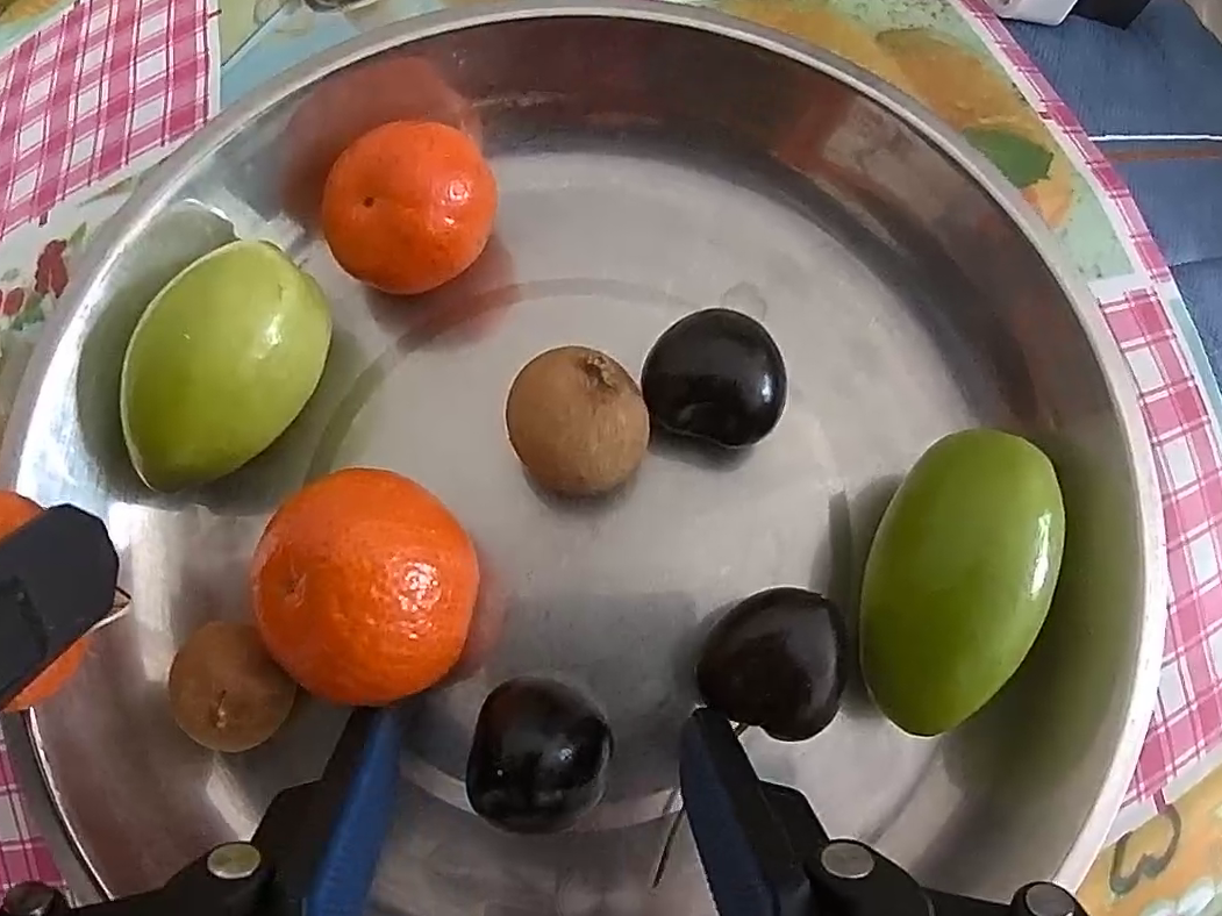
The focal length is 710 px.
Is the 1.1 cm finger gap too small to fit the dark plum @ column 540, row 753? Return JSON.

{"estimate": true}

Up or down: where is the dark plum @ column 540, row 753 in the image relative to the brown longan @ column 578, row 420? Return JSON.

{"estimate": "down"}

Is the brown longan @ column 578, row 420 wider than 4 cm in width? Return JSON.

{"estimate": false}

